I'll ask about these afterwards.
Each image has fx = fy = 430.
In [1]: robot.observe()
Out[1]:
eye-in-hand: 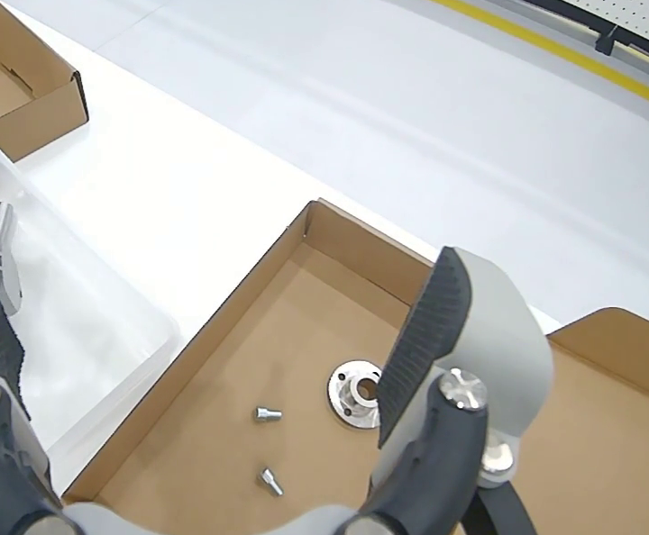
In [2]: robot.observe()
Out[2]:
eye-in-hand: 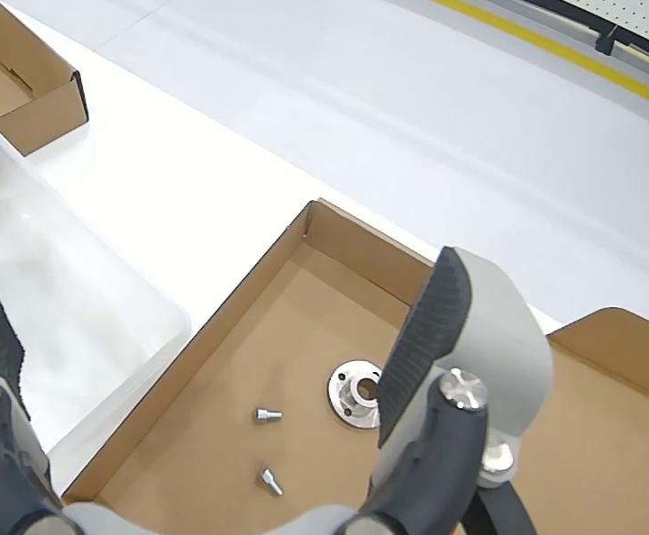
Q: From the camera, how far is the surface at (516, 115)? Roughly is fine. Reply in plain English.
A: About 1275 millimeters from the camera.
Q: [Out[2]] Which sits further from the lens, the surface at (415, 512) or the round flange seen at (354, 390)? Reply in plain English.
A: It's the round flange seen at (354, 390).
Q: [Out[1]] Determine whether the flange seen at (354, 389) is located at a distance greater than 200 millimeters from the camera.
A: Yep
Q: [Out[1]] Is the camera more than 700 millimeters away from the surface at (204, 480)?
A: Nope
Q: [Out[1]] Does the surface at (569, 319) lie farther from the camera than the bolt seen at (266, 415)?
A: Yep
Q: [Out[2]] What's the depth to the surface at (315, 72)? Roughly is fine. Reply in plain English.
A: The depth is 1213 millimeters.
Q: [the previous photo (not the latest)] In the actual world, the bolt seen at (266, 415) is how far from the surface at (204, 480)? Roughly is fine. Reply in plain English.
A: approx 65 millimeters
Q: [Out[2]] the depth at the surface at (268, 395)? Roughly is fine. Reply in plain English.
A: The surface at (268, 395) sits about 362 millimeters away.
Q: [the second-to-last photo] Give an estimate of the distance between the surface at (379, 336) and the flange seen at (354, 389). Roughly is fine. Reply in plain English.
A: About 55 millimeters.
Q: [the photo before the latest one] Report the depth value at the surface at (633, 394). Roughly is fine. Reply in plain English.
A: Roughly 358 millimeters.
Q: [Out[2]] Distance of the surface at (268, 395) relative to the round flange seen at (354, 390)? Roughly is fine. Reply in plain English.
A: Around 70 millimeters.
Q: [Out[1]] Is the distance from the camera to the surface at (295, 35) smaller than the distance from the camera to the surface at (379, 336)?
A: Nope
